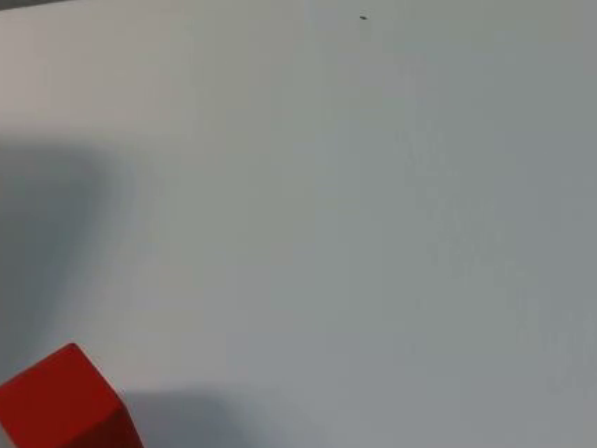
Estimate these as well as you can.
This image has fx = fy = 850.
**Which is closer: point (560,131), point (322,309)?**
point (322,309)

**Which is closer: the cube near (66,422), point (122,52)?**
the cube near (66,422)

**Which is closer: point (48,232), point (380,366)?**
point (380,366)

